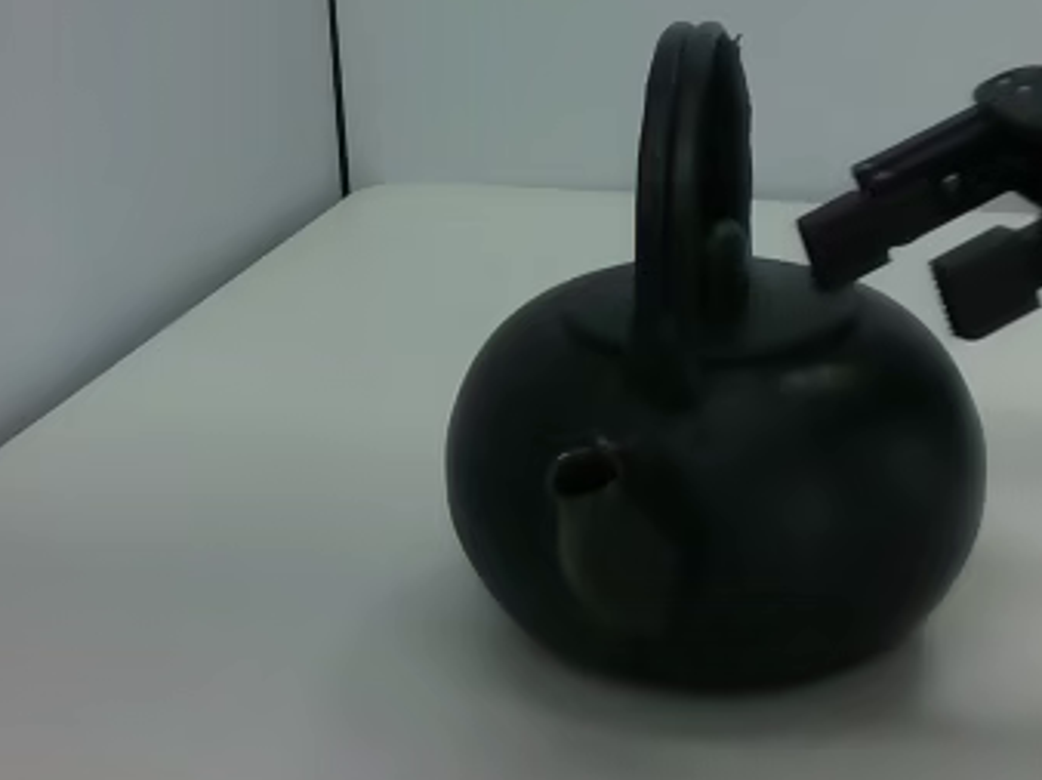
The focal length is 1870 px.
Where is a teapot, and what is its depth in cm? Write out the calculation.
Position in the image: (716, 460)
Edge pixels: (466, 551), (856, 287)
Size in the image = √((856 − 466)² + (551 − 287)²) = 471 px
Real size ≈ 12.0 cm
Distance = focal length × real size ÷ size in the image = 1870 × 12.0 ÷ 471 = 47.6 cm
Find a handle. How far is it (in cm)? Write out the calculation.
Position in the image: (698, 174)
Edge pixels: (693, 26), (693, 340)
Size in the image = 340 − 26 = 314 px
Real size ≈ 7.8 cm
Distance = focal length × real size ÷ size in the image = 1870 × 7.8 ÷ 314 = 46.5 cm
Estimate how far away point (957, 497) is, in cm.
46.0
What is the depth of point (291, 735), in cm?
46.8
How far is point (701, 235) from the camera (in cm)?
43.6
